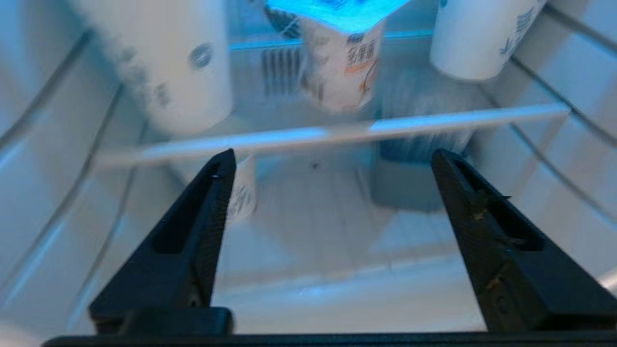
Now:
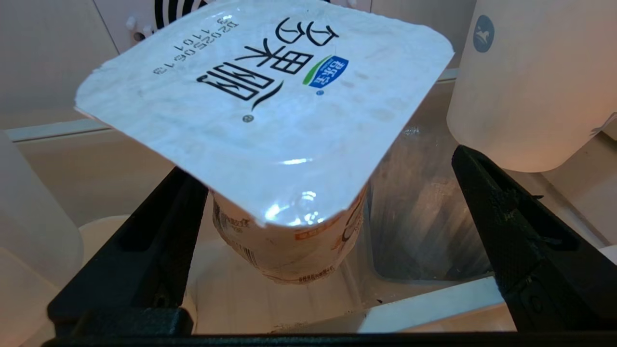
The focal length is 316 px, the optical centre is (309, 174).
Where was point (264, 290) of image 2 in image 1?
[313, 193]
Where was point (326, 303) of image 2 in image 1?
[354, 204]
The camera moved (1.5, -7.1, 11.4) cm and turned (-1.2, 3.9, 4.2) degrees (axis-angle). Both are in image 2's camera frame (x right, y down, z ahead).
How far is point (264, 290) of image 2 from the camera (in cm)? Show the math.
Same point in image 1: (313, 193)
Lens distortion: small
With the camera's turn undone = (313, 193) rotated by (1.2, -3.9, -4.2) degrees = (293, 187)
Parallax in y = 187 - 290 = -103 px
Pixels from centre = 187 - 174 = 13 px
Depth = (focal length × move down - pixels from centre × move ahead) / parallax = (316 × (-7.1) - 13 × 11.4) / (-103) = (-2243.6 - 148.2) / (-103) = -2391.8 / (-103) = 23.2 cm
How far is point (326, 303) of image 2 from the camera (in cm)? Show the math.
Same point in image 1: (354, 204)
Lens distortion: small
With the camera's turn undone = (354, 204) rotated by (1.2, -3.9, -4.2) degrees = (334, 195)
Parallax in y = 195 - 303 = -108 px
Pixels from centre = 195 - 174 = 21 px
Depth = (focal length × move down - pixels from centre × move ahead) / parallax = (316 × (-7.1) - 21 × 11.4) / (-108) = (-2243.6 - 239.4) / (-108) = -2483 / (-108) = 23.0 cm
